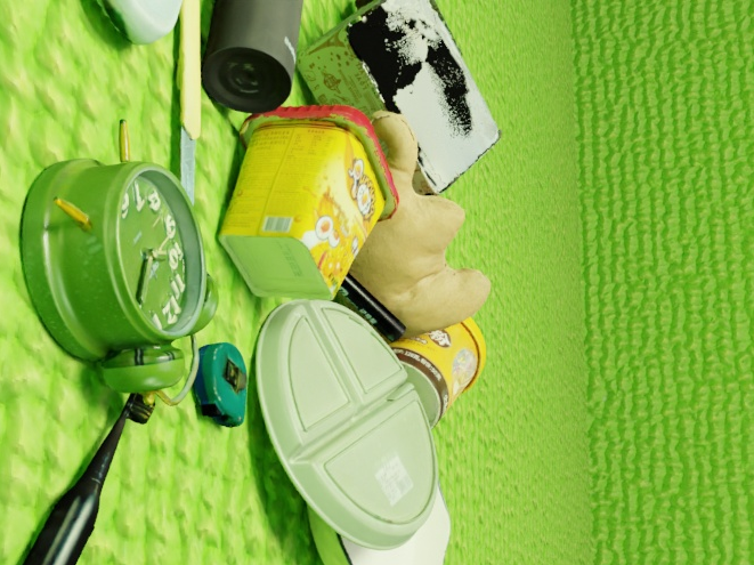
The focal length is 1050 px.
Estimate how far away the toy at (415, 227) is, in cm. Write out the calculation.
Edge pixels: (373, 115), (489, 294)
Real size ~ 19.4 cm
Size in pixels = sqrt((489 - 373)**2 + (294 - 115)**2) = 213 px
Distance = focal length * real size / size in pixels = 1050 * 19.4 / 213 = 95.6 cm
